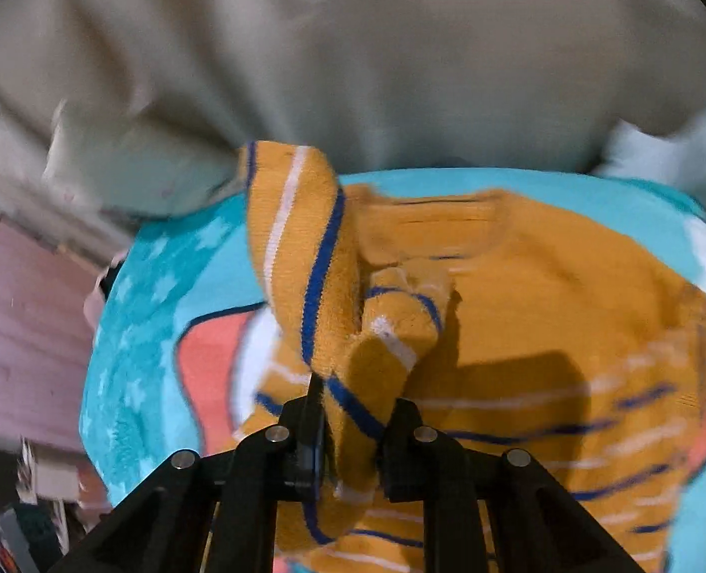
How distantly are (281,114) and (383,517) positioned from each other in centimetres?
36.6

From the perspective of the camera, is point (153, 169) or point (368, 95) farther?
point (153, 169)

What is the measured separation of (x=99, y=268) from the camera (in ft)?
3.54

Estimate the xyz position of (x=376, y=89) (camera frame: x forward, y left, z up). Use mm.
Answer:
(237, -22, 179)

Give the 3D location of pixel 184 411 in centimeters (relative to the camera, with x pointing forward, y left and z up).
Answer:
(27.9, 18.3, -13.6)

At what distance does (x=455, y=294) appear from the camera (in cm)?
20.1

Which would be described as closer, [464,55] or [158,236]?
[464,55]

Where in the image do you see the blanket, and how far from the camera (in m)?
[146, 309], 0.386 m

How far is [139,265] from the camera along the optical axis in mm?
454

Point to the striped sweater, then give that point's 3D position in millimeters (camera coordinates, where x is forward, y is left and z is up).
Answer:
(525, 309), at (177, -113, -14)

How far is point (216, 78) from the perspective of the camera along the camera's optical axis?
247 millimetres

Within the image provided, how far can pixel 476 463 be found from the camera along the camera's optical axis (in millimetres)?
68

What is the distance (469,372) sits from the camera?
0.574 feet

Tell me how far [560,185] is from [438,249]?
12.6 cm

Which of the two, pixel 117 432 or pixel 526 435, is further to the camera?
pixel 117 432

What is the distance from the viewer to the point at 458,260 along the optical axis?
0.21 m

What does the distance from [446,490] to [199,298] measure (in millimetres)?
350

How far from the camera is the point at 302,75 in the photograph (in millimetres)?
236

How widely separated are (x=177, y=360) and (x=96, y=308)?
112.5cm
